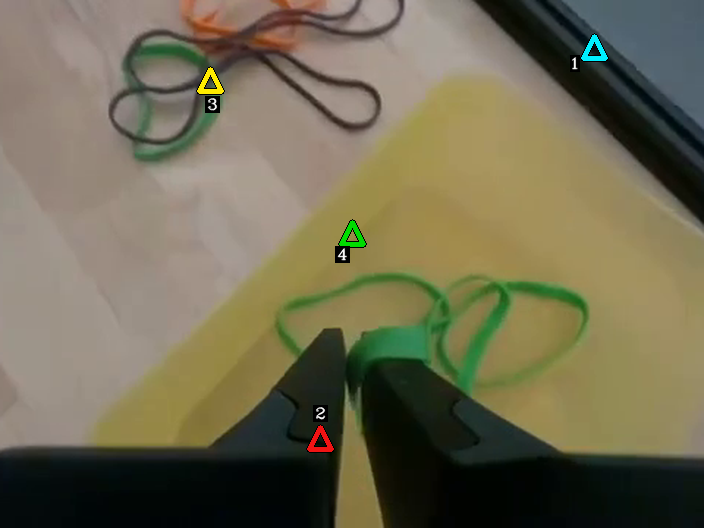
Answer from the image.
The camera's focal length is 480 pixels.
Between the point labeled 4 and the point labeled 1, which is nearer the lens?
The point labeled 4, it seems.

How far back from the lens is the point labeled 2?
I'd estimate 6.0 cm.

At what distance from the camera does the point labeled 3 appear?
The depth is 23.5 cm.

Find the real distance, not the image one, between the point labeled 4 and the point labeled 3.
That's roughly 10.7 cm.

